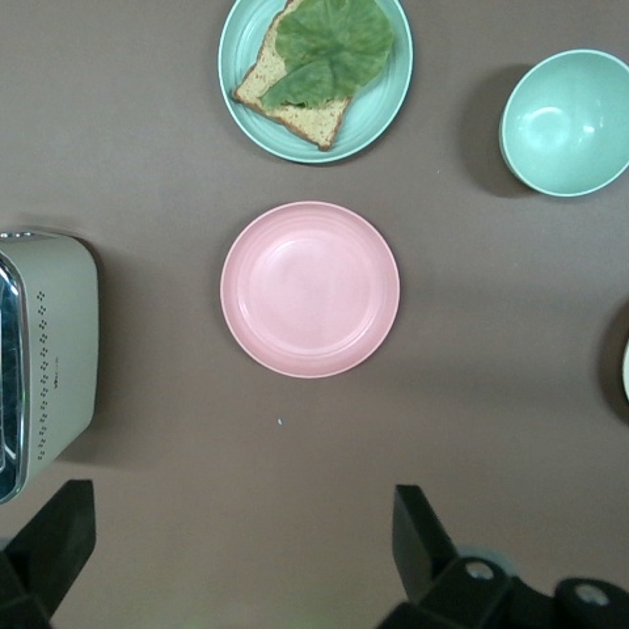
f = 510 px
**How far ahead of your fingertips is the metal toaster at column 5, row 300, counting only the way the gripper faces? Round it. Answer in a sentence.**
Only counting the approach direction, the metal toaster at column 5, row 300 is forward of the fingertip plane by 27 cm.

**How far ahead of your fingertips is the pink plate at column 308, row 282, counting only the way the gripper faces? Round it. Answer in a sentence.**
Only counting the approach direction, the pink plate at column 308, row 282 is forward of the fingertip plane by 43 cm.

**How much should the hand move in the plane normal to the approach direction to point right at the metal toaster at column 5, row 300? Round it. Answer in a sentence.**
In the gripper frame, pointing the fingers straight at the metal toaster at column 5, row 300 calls for a shift of 22 cm to the left and 6 cm up.

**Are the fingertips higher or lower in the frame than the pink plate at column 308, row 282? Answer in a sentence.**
In the frame, the fingertips appear lower than the pink plate at column 308, row 282.

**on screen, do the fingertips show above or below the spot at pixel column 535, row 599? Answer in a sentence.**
In the image, the fingertips are above the spot at pixel column 535, row 599.

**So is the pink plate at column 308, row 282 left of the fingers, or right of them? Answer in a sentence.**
Aligning the TCP with the pink plate at column 308, row 282 requires a shift to the right.

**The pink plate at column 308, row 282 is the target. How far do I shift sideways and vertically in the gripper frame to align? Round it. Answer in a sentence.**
To center the pink plate at column 308, row 282 on the tool axis, the gripper moves 5 cm to the right and 7 cm up.

